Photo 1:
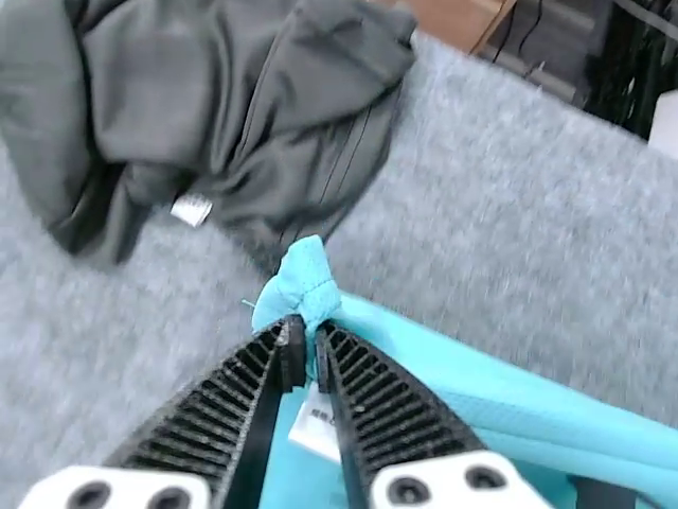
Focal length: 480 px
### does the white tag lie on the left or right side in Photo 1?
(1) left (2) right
1

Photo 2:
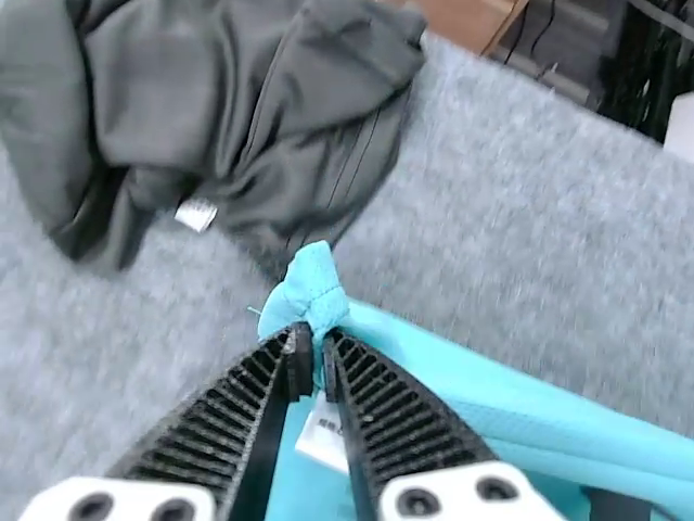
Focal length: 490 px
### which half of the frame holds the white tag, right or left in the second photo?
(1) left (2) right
1

